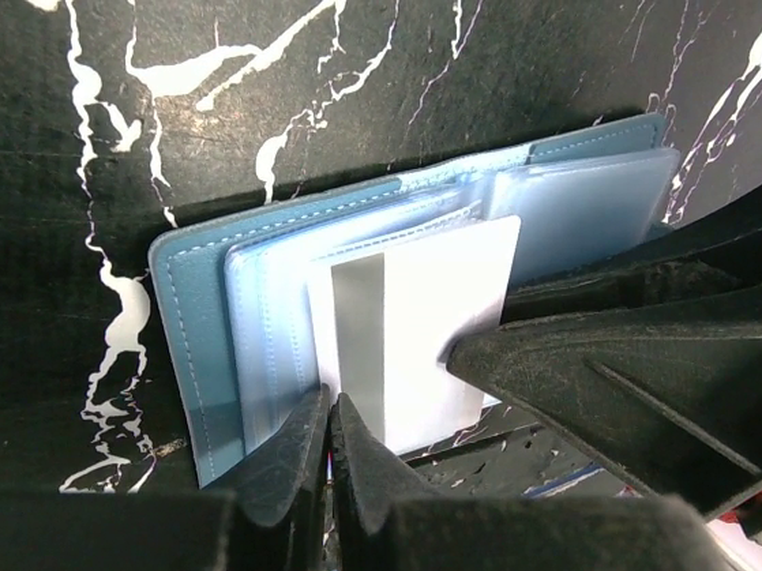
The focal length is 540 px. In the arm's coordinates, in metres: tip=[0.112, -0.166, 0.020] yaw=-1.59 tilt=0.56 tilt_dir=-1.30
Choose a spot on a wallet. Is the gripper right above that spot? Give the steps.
Wallet: at (584, 190)
Spot straight below the gripper: (312, 379)
Offset right in the picture ≈ 0.086 m
Offset up in the picture ≈ 0.042 m
Picture right, in the arm's axes = (cos(yaw), sin(yaw)) = (cos(-1.59), sin(-1.59)) = (-0.019, -1.000)
Picture up, in the arm's axes = (-sin(yaw), cos(yaw)) = (1.000, -0.019)
Move = offset right * picture right + offset up * picture up = 0.086 * (-0.019, -1.000) + 0.042 * (1.000, -0.019) = (0.040, -0.087) m
New position = tip + move = (0.112, -0.166) + (0.040, -0.087) = (0.152, -0.253) m
Length of the move = sqrt(0.040^2 + (-0.087)^2) = 0.096 m
Lined up (within 0.02 m)? 0.096 >= 0.02, so no
